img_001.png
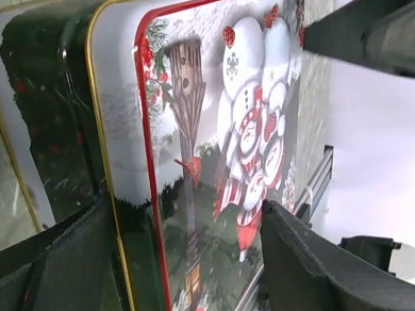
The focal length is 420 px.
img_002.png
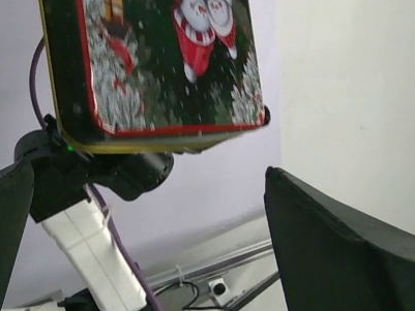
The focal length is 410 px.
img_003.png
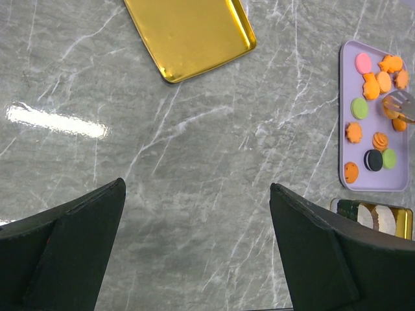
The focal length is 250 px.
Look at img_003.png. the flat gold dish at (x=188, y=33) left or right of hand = left
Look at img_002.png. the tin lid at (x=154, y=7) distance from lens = 8 inches
